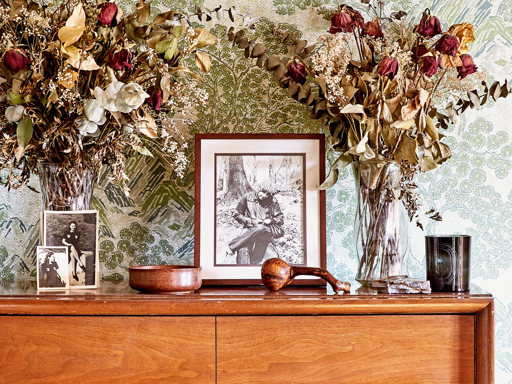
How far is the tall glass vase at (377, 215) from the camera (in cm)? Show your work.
Opposite edges: (379, 162), (382, 278)
Actual span ≈ 27.5 cm
Span in pixels = sqrt((382 - 379)^2 + (278 - 162)^2) = 116 px
Focal length ≈ 720 px
Distance = focal length * actual span / span in pixels = 720 * 27.5 / 116 = 170.7 cm
